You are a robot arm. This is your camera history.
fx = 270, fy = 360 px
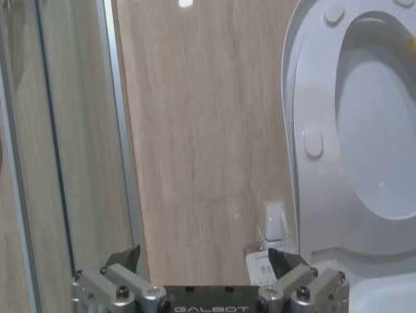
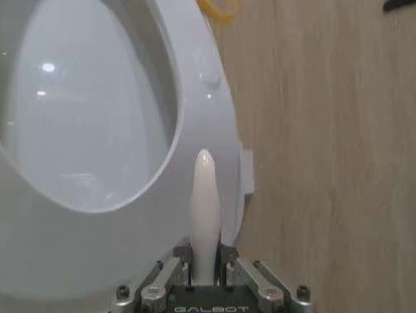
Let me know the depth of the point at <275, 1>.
29.5 inches
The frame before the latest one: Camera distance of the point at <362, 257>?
20.8 inches
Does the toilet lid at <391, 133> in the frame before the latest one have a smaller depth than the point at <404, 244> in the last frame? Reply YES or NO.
NO
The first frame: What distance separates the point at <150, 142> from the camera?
35.0 inches
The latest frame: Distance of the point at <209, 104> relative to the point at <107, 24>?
7.2 inches
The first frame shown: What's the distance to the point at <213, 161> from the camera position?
34.9 inches
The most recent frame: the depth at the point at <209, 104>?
13.6 inches
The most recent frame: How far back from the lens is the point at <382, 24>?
21.4 inches
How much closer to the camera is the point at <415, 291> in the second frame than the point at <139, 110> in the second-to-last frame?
15.9 inches
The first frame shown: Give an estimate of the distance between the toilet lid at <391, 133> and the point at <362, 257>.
8.4 inches
